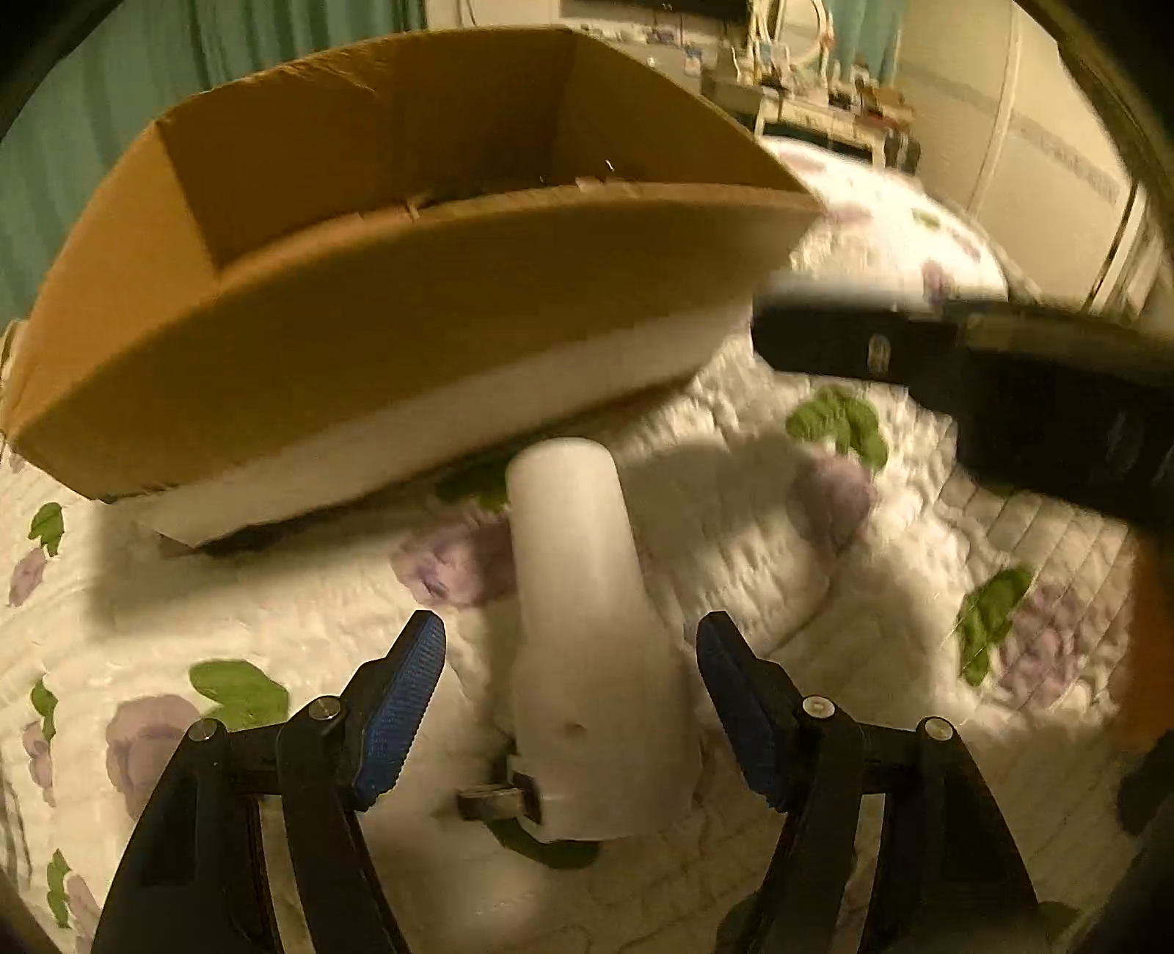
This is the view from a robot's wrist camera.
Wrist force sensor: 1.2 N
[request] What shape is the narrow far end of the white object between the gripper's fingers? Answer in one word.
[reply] Cylindrical
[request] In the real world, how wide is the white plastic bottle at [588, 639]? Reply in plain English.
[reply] The white plastic bottle at [588, 639]: about 1.3 inches.
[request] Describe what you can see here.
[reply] A gripper with blue pads is open around a white, tube-like object lying on a quilted, flower-patterned cover. An open cardboard box sits just beyond it, and a dark object is blurred at the right. Further back are a cluttered white table, pale cabinet doors and green curtains.
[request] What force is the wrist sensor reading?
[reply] 1.2 N
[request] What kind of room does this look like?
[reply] A bedroom
